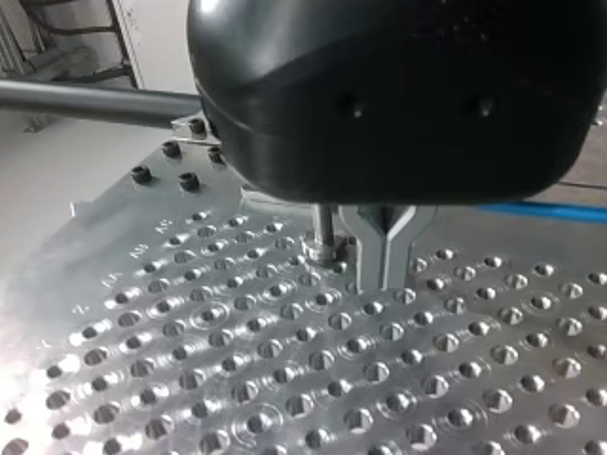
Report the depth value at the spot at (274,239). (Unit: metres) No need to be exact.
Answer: 0.27 m.
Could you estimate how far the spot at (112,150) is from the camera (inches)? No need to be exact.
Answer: 72 in.
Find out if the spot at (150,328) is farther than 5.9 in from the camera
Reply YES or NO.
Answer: YES.
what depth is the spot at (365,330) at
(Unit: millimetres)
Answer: 214 mm.
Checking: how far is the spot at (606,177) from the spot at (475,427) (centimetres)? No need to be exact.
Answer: 17 cm.
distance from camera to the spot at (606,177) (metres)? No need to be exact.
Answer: 0.28 m.
